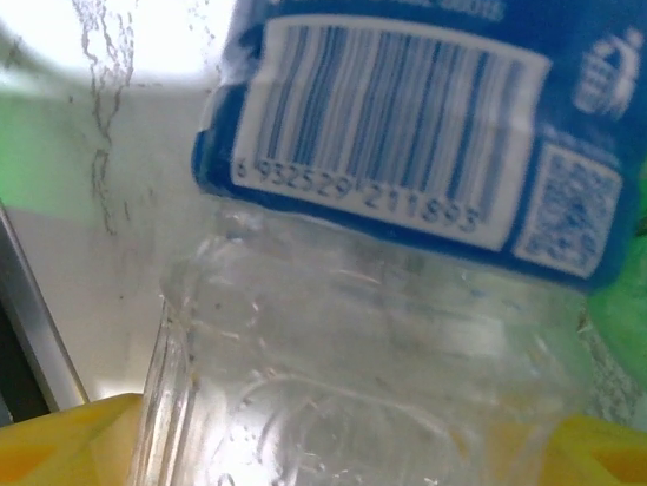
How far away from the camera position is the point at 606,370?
0.11 meters

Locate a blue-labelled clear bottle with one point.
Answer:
(411, 131)

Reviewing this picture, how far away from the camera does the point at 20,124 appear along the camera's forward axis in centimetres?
10.5

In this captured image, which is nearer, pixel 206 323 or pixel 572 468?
pixel 572 468

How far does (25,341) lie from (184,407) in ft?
0.15

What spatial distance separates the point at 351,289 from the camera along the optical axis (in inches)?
3.60

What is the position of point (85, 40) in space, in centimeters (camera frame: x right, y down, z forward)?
(-5.5, -4.6, 10.5)

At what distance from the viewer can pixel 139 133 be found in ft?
0.35

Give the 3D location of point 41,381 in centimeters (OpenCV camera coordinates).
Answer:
(-6.7, 3.3, 10.8)

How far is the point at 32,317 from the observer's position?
107mm

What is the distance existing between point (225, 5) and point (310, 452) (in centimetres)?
9.8

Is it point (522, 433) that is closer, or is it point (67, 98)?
point (522, 433)

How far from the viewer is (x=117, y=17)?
10.5cm

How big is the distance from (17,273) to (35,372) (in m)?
0.02

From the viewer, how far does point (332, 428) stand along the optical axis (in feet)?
0.29

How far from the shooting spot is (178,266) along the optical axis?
10.4cm
